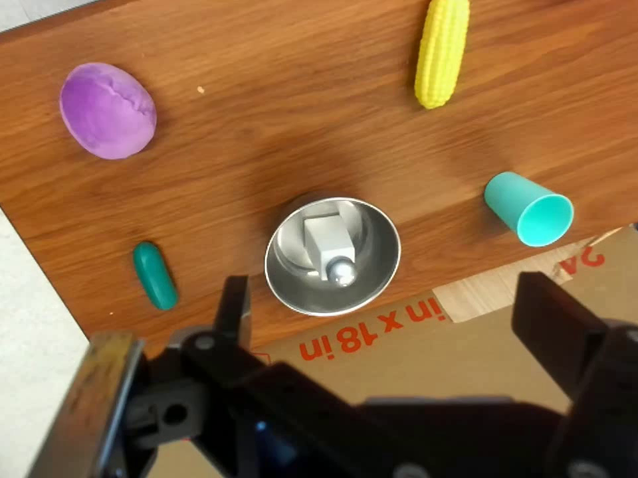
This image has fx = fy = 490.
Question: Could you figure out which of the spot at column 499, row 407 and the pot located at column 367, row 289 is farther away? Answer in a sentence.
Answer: The more distant is the pot located at column 367, row 289.

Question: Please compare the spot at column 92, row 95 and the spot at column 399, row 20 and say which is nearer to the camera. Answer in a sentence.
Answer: The spot at column 92, row 95 is the nearer one.

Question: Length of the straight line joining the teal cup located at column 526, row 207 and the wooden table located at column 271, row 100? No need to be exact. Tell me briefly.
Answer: Just about 229 mm.

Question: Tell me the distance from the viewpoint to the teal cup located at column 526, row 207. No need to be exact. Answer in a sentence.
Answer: The depth is 414 mm.

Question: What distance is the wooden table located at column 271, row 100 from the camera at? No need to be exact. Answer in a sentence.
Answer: It's roughly 395 mm from the lens.

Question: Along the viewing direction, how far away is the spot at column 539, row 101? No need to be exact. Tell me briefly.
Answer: 441 mm.

